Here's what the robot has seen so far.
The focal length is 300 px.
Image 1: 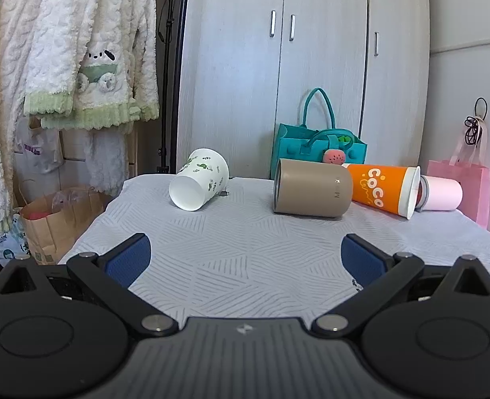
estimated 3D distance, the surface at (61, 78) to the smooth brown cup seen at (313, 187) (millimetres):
526
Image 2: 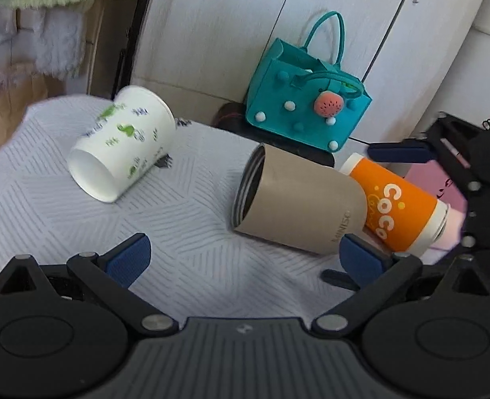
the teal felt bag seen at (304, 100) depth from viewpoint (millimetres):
684
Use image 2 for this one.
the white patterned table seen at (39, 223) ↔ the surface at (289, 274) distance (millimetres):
202
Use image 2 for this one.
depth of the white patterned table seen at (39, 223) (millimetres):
181
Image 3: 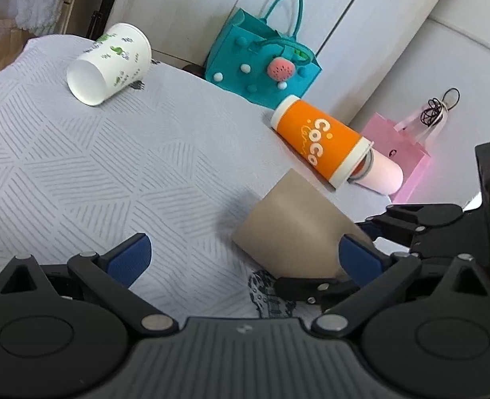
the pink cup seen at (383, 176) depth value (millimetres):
446
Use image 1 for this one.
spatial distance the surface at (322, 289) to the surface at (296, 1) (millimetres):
1012
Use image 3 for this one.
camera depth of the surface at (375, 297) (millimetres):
70
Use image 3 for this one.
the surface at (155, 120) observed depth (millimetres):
300
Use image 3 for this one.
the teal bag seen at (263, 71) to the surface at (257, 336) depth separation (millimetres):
703
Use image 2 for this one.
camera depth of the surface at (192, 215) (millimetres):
251
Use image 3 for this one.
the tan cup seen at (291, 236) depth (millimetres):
208
